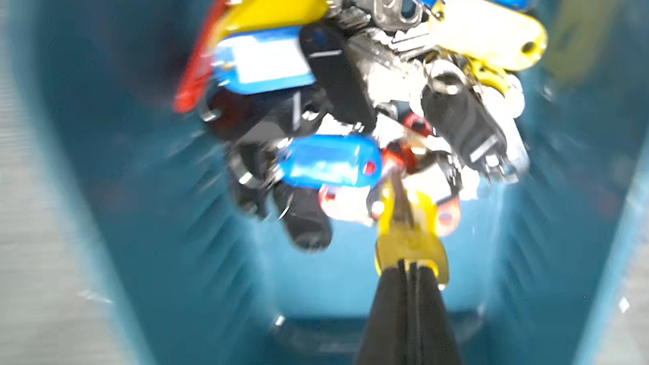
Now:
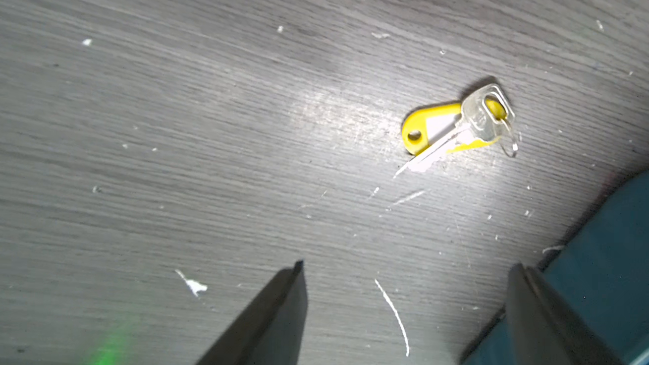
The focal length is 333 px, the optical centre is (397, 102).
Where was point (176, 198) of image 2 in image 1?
out of view
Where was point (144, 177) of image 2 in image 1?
out of view
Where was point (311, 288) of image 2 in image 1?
[33, 313]
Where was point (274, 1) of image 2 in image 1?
out of view
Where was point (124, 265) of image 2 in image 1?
out of view
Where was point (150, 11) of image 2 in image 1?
out of view
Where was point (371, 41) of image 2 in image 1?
out of view
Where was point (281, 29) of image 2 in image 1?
out of view
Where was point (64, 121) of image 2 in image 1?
out of view
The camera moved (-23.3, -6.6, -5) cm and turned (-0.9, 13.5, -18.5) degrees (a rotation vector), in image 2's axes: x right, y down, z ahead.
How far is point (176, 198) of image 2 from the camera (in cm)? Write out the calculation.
In image 1: out of view, so can't triangulate
Depth by eye ≈ 15.3 cm
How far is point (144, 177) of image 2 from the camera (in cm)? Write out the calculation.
In image 1: out of view, so can't triangulate
Depth by eye ≈ 14.7 cm
